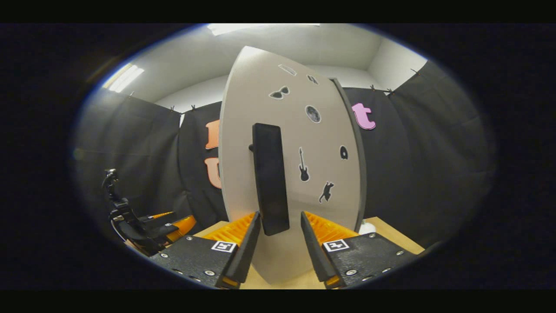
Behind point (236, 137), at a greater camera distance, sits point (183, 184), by 809 millimeters.
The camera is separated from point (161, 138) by 780 millimeters.
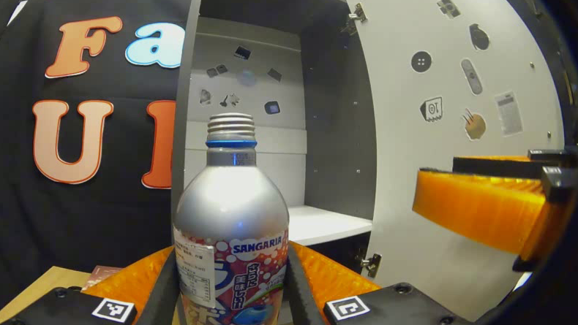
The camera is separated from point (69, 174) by 499 millimeters.
